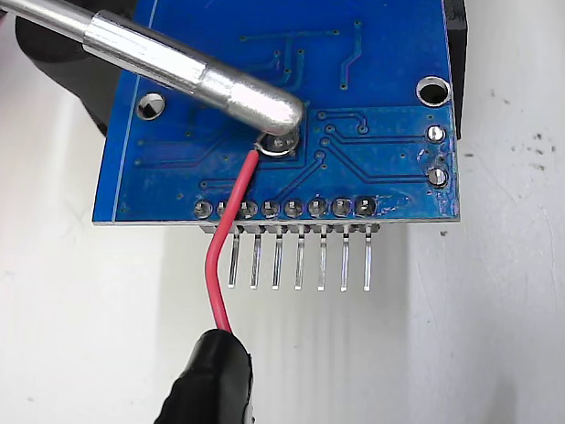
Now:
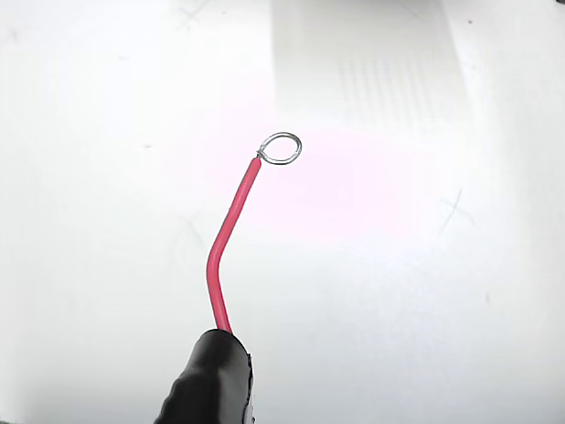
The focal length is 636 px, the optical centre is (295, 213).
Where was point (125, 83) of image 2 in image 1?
[7, 309]
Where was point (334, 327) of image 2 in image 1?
out of view
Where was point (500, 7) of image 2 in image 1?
[502, 186]
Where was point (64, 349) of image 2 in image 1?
out of view
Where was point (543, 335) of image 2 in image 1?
out of view
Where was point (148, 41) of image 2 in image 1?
[30, 248]
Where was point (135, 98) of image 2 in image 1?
[15, 332]
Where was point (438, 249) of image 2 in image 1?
out of view
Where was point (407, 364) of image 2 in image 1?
out of view
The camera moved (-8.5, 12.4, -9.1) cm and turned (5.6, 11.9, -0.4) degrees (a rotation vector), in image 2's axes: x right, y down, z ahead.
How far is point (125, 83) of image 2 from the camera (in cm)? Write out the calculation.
Match in image 1: (7, 309)
Lens distortion: too large to triangulate
Estimated depth ≈ 29.1 cm
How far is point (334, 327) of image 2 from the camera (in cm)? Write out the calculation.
Match in image 1: out of view, so can't triangulate
Estimated depth ≈ 23.6 cm
